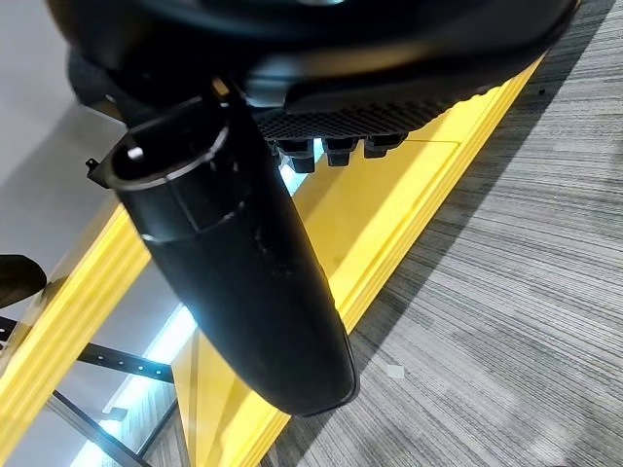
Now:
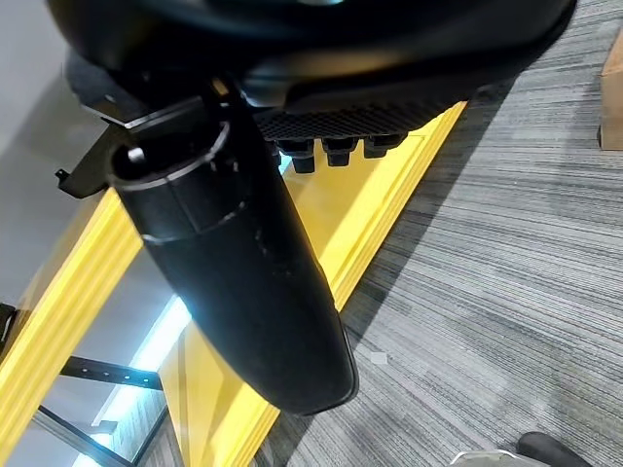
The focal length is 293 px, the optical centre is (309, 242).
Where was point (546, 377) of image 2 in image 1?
[579, 409]
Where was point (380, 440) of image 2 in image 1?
[391, 458]
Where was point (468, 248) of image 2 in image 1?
[500, 263]
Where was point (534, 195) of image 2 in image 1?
[576, 211]
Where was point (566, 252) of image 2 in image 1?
[608, 275]
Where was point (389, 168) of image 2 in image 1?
[421, 174]
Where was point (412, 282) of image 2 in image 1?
[436, 295]
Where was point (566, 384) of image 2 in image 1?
[600, 418]
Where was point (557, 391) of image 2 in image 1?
[590, 425]
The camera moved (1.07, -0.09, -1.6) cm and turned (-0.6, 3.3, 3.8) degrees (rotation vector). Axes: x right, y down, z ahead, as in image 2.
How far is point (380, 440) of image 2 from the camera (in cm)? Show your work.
In image 1: (391, 458)
Lens distortion: small
Without the rotation = (391, 458) rotated by (0.6, -3.3, -3.8) degrees = (386, 445)
Disparity in x = 386 - 380 = 6 px, too small to triangulate
Estimated depth ≈ 60.2 cm
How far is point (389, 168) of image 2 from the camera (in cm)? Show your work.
In image 1: (421, 174)
Lens distortion: small
Without the rotation = (421, 174) rotated by (0.6, -3.3, -3.8) degrees = (398, 166)
Disparity in x = 398 - 389 = 9 px, too small to triangulate
Estimated depth ≈ 58.3 cm
